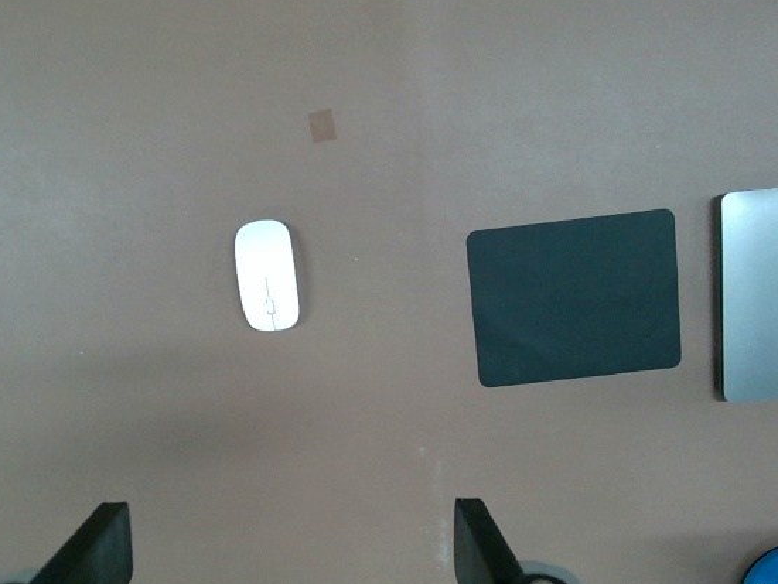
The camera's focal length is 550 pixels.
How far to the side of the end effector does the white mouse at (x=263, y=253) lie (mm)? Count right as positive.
-57

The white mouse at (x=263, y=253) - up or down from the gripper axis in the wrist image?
up

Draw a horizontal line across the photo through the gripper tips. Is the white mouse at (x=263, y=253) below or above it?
above

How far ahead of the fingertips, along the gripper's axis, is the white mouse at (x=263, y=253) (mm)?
397

